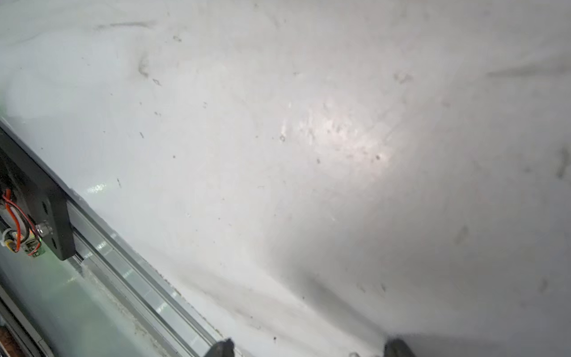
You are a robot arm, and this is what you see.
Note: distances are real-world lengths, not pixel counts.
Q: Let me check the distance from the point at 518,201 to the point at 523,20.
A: 3.2 centimetres
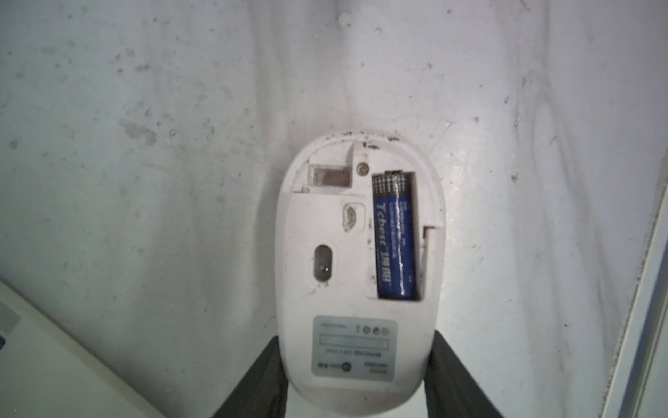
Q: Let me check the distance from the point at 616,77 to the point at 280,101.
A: 16.9 centimetres
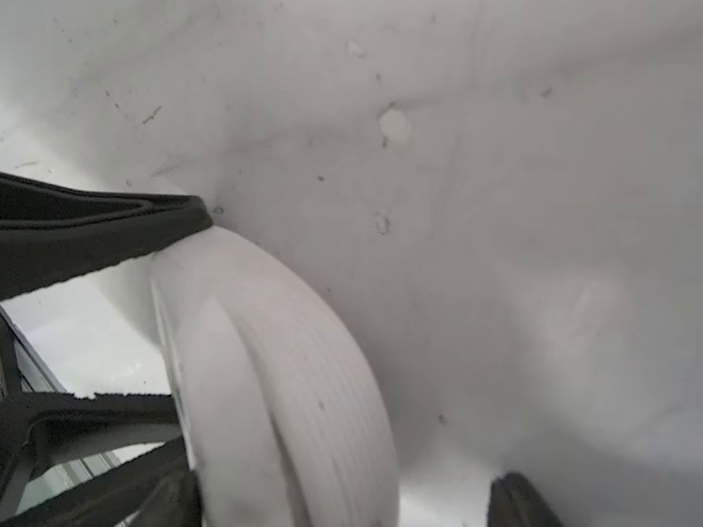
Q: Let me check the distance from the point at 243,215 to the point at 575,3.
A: 9.0 centimetres
